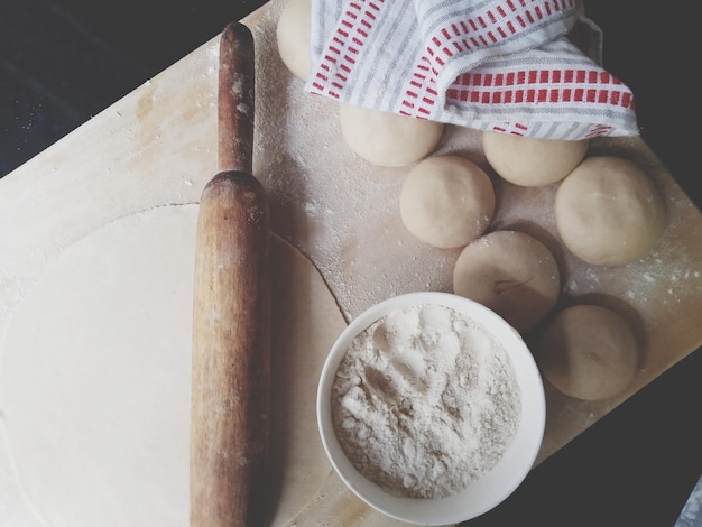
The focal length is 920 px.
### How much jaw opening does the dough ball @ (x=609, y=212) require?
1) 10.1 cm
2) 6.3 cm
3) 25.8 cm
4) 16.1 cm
2)

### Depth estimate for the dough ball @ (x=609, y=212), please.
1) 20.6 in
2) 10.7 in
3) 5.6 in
1)

